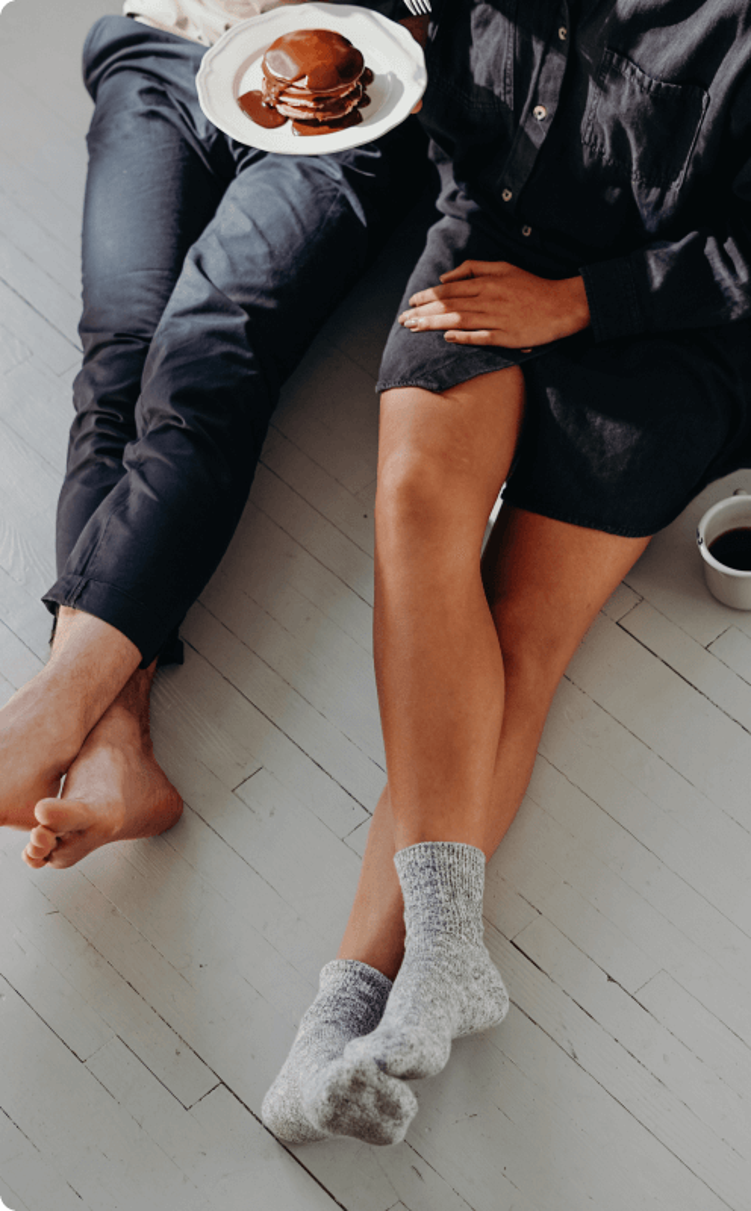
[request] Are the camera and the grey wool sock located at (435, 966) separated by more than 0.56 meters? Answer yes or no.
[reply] yes
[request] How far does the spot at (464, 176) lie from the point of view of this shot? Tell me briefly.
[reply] It's about 1.59 meters away.
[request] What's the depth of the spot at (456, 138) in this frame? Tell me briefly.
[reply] About 1.56 meters from the camera.
